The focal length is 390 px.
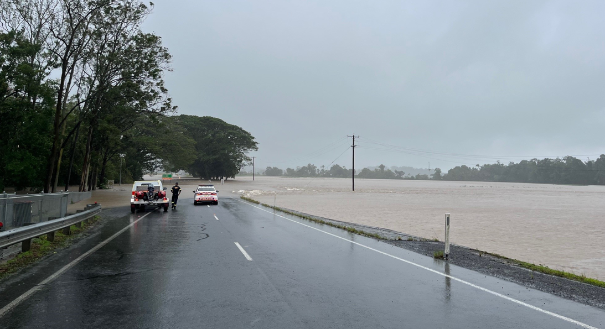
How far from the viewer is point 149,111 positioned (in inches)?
1390

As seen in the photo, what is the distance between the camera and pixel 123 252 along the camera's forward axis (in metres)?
10.4

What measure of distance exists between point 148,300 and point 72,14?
2863 cm

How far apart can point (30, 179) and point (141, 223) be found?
70.2ft

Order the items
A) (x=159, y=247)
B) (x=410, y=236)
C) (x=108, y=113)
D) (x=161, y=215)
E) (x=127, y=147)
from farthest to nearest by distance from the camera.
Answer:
(x=127, y=147) > (x=108, y=113) > (x=161, y=215) > (x=410, y=236) > (x=159, y=247)

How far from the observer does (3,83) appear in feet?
88.3

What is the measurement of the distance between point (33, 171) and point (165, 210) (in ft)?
49.5

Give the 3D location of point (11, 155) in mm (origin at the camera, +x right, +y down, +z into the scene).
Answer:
(-22302, -680, 30016)

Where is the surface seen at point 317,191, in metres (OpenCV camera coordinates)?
(2.75, 4.89, 71.94)

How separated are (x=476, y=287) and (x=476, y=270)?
1846mm

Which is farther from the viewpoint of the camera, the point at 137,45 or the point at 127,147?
the point at 127,147

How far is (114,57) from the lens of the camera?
30797 mm

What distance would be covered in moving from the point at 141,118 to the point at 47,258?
56.0m

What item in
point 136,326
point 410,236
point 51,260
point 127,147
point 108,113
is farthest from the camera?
point 127,147

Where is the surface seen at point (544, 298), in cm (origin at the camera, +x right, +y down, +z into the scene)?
(420, 233, 680)

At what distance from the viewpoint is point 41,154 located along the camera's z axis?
110 ft

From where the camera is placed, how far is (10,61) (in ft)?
88.5

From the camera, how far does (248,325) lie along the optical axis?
5098 millimetres

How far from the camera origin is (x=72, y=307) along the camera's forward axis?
5707mm

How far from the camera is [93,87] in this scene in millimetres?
35312

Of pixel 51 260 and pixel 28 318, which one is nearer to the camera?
pixel 28 318

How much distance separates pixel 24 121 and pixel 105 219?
1693cm

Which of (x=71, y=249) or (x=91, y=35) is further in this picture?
(x=91, y=35)
